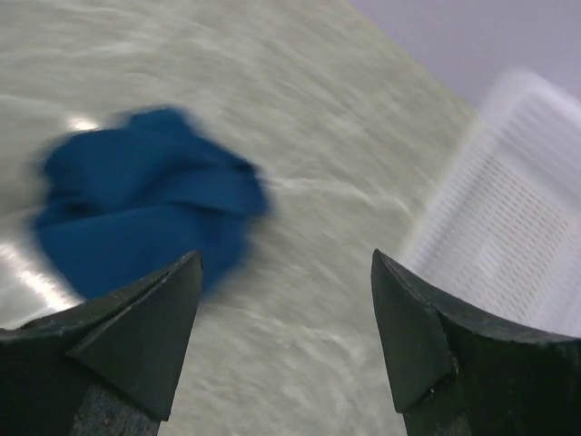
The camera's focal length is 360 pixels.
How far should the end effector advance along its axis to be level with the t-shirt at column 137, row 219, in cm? Around 10.4 cm forward.
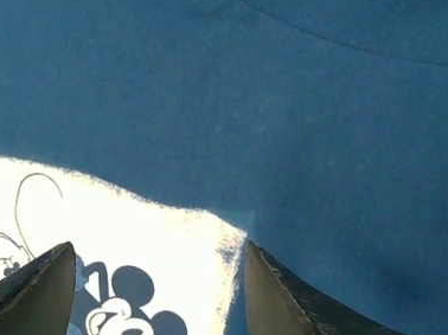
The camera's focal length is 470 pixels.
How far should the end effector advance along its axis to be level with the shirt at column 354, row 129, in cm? Around 7.1 cm forward.
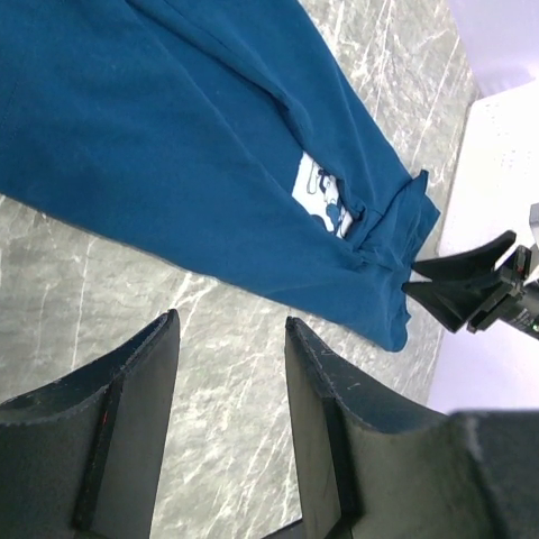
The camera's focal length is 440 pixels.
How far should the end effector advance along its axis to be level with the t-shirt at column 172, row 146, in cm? Around 16.0 cm forward.
